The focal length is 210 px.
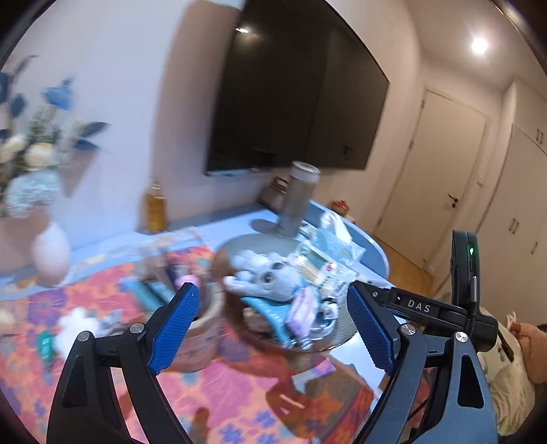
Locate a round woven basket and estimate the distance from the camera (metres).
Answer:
(342, 330), 0.302 metres

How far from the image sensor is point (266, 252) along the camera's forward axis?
44.8 centimetres

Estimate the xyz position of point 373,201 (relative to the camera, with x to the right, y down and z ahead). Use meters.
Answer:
(1.061, -0.274, 1.981)

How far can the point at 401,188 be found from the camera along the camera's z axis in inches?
87.27

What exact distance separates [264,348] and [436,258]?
8.921 feet

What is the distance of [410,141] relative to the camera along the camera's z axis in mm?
1954

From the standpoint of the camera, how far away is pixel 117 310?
0.254 m

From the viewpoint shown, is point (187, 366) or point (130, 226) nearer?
point (187, 366)

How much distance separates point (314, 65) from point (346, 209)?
900 millimetres

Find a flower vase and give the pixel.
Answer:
[51,253]

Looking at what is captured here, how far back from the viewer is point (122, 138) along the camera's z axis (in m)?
0.310

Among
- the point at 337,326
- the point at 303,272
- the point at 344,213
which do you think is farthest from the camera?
the point at 344,213

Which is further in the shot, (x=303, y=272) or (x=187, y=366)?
(x=303, y=272)

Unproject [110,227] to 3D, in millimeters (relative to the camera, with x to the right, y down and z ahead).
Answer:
(-367, -1, 381)

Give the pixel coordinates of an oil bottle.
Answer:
(155, 208)

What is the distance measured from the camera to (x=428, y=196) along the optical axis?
6.467 feet

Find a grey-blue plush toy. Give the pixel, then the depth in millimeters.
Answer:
(269, 277), 301 millimeters

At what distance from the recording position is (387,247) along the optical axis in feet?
8.203

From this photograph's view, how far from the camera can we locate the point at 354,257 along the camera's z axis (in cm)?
47.4

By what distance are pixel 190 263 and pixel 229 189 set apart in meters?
0.283

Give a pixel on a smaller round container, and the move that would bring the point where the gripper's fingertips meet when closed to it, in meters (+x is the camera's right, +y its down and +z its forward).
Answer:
[201,342], offset (-0.073, 0.086, 0.060)

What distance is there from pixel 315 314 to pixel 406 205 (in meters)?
2.541

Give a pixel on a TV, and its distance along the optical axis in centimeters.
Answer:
(294,89), 43.7 centimeters
